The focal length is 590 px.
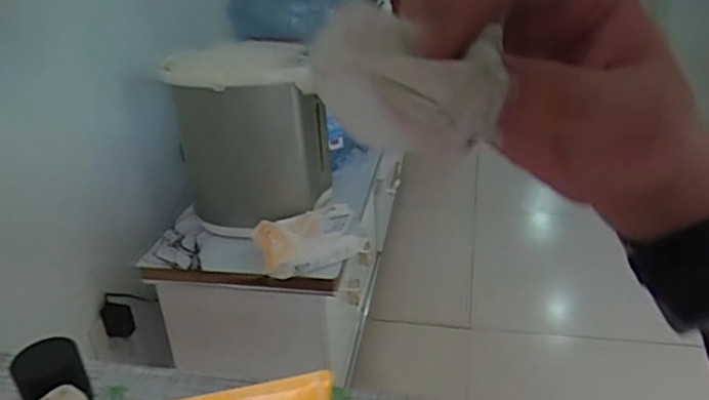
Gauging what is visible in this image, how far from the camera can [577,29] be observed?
20.4 centimetres

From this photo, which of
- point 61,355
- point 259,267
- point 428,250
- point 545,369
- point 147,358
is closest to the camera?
point 61,355

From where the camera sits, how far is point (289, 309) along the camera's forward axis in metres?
1.00

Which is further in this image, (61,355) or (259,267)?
(259,267)

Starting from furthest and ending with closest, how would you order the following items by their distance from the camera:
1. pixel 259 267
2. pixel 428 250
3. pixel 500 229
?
1. pixel 428 250
2. pixel 500 229
3. pixel 259 267

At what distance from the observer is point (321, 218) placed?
2.908 ft

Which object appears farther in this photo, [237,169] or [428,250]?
[428,250]

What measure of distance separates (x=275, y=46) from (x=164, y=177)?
0.43m

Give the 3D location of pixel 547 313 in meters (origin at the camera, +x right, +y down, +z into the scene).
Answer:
(0.468, 0.274, 1.423)

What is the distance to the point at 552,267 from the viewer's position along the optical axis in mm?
1292

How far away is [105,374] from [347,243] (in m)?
0.42

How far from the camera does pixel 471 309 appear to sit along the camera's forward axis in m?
1.46

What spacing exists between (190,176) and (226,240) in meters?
0.13

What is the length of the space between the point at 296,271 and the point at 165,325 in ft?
1.12

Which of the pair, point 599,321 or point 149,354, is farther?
point 599,321

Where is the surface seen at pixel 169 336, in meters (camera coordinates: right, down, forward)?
(-0.340, 0.252, 1.080)

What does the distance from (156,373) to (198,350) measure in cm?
51.9

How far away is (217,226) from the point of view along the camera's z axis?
3.339 ft

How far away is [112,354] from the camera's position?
1033mm

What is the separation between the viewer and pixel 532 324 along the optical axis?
1.47 metres

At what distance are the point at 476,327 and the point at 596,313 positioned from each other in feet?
0.95

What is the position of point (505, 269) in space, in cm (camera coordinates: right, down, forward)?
(33.8, 15.5, 131.5)

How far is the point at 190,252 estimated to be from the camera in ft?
3.19
